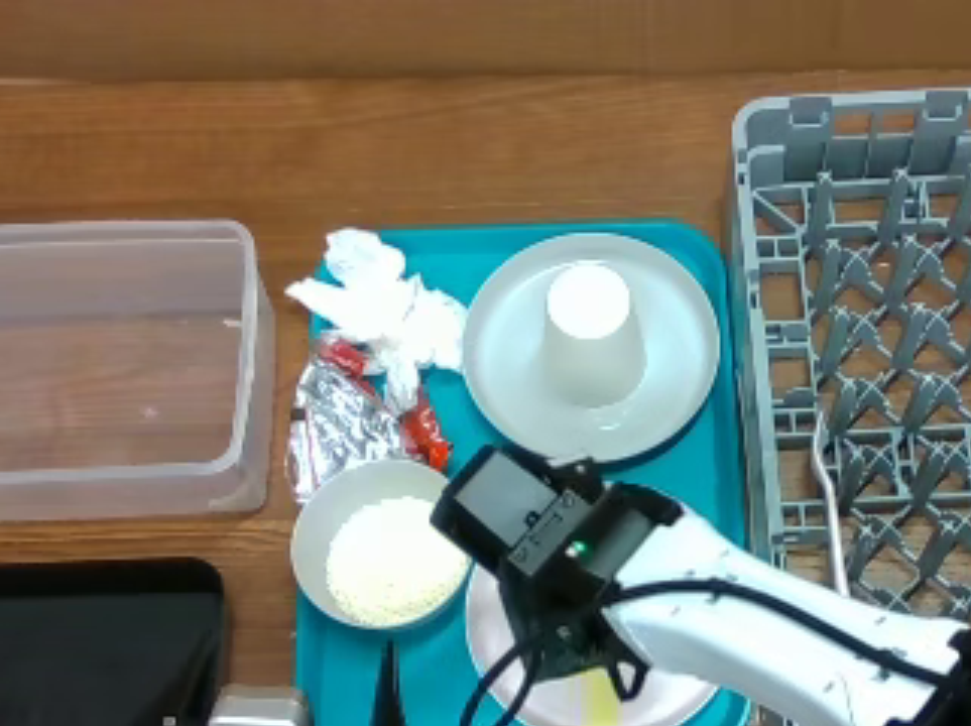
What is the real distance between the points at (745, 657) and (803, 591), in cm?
3.6
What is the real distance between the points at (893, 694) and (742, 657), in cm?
7.7
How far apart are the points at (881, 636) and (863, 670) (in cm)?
1.6
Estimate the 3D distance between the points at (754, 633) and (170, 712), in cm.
32.5
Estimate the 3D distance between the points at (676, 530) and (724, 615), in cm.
6.2
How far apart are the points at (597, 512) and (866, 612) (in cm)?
16.6
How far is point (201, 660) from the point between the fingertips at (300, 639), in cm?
5.3
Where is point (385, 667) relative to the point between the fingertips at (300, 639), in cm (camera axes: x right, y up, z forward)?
5.0, -1.3, -1.9
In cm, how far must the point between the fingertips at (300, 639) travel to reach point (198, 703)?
6.4
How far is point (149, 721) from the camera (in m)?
0.700
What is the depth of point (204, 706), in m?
0.752
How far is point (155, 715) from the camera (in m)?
0.703
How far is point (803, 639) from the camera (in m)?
0.550
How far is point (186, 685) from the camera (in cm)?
71.9
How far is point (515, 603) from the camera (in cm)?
82.2
